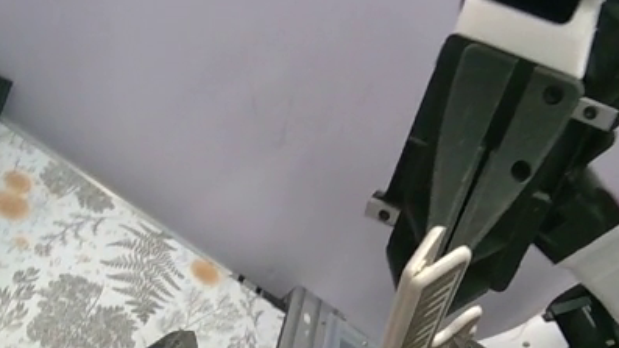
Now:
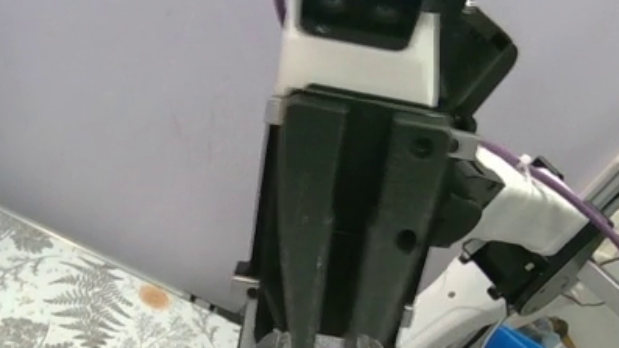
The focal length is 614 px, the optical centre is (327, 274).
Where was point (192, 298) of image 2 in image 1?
[240, 279]
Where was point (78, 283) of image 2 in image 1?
[135, 248]
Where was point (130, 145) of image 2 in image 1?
[204, 118]
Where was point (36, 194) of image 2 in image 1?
[104, 153]
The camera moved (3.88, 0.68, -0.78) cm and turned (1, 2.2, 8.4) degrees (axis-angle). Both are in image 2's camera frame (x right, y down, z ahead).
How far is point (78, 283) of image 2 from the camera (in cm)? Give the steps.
Match in image 1: (135, 248)
Lens distortion: small
With the camera's turn undone = (135, 248) rotated by (-1, -2.2, -8.4) degrees = (108, 289)
Disparity in x = 108 - 78 = 30 px
Pixels from centre = 108 - 327 = -219 px
Depth = (focal length * move right - pixels from centre * move ahead) / disparity = (614 * 3.88 - (-219) * (-0.78)) / 30 = (2382.32 - 170.82) / 30 = 2211.5 / 30 = 73.7 cm
